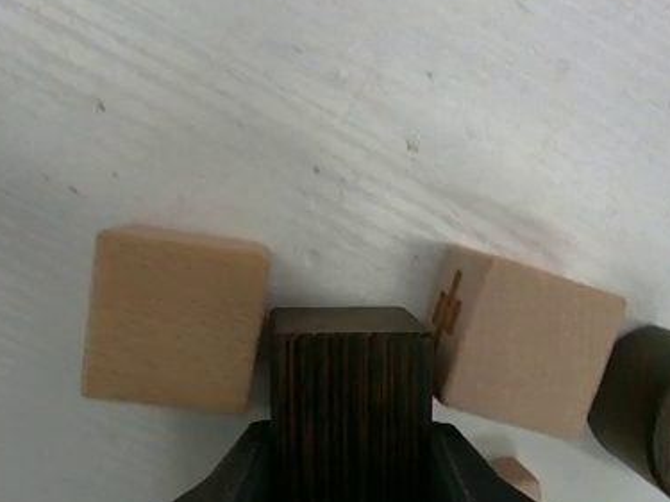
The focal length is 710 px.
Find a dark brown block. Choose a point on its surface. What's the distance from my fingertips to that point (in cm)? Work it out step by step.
Where the fingertips would meet: pixel (356, 422), depth ≈ 14.9 cm
Dark brown block: pixel (660, 415), depth ≈ 13.9 cm
Forward = object depth - fingertip depth = 13.9 - 14.9 = -1.0 cm
Right of the fingertips ≈ 6.0 cm
Down from the fingertips ≈ -0.3 cm
Distance = √(forward² + right² + down²) = √((-1.0)² + 6.0² + (-0.3)²) = 6.1 cm
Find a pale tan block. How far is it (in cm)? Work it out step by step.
Pixel: (175, 295)
Edges: (166, 403), (185, 233)
Size in pixels = √((185 - 166)² + (403 - 233)²) = 171 px
Actual size ≈ 2.9 cm
Depth = focal length × actual size / size in pixels = 710 × 2.9 / 171 = 12.0 cm
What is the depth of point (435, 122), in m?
0.142
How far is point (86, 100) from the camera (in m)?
0.132
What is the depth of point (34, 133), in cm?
13.2
